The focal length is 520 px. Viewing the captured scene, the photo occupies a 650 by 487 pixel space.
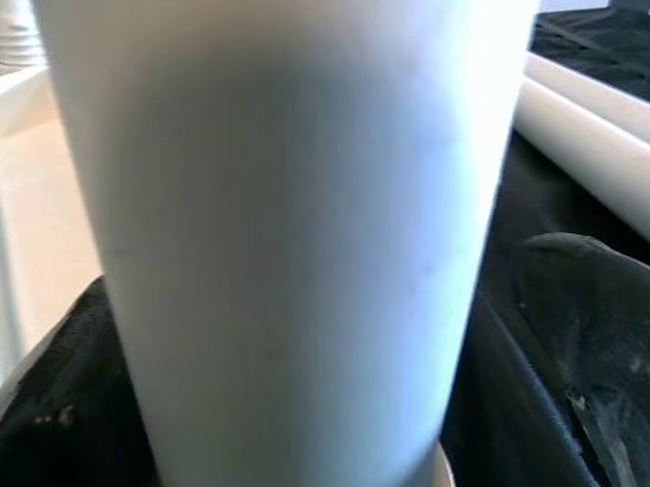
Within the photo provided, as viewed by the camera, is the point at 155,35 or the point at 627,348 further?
the point at 627,348

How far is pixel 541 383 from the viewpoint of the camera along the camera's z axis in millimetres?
61

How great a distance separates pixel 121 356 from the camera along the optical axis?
62 millimetres

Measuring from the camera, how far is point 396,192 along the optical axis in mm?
47

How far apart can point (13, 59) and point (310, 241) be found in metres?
0.372

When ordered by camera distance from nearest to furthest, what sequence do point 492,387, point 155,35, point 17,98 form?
1. point 155,35
2. point 492,387
3. point 17,98

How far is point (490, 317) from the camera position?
6.7 cm

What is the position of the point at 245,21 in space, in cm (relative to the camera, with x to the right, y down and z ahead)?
(-0.6, -1.7, 3.9)

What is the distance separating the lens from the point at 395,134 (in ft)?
0.146

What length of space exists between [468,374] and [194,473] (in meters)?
0.034

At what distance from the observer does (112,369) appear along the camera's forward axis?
0.061 m

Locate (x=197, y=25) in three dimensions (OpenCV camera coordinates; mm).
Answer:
(-10, -17, 39)

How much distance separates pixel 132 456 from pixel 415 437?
0.034 m

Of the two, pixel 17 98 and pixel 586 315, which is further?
pixel 17 98

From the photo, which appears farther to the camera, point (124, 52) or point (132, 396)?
point (132, 396)

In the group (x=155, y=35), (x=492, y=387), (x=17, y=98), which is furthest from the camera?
(x=17, y=98)

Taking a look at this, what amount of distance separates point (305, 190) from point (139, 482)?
4.5 centimetres

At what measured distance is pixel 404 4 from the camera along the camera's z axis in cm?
3.9

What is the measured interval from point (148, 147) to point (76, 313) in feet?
0.115

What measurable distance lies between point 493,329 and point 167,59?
0.049 meters

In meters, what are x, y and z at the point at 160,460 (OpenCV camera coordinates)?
(-0.020, 0.026, 0.064)

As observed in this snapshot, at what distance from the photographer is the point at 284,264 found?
48mm

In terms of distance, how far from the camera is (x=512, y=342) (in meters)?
0.065
